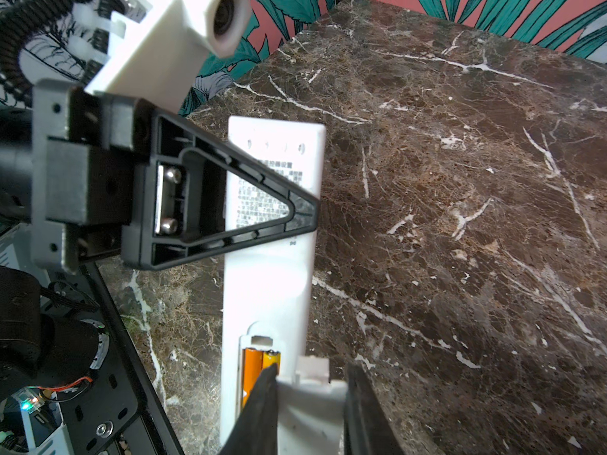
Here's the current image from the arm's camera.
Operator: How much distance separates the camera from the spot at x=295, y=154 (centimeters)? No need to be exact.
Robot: around 13 cm
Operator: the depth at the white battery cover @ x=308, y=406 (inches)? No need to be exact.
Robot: around 3 in
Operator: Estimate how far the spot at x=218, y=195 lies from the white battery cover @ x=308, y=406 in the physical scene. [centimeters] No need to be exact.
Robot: around 11 cm
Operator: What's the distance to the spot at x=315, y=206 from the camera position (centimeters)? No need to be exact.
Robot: around 12 cm
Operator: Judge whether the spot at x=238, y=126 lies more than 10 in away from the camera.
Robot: no
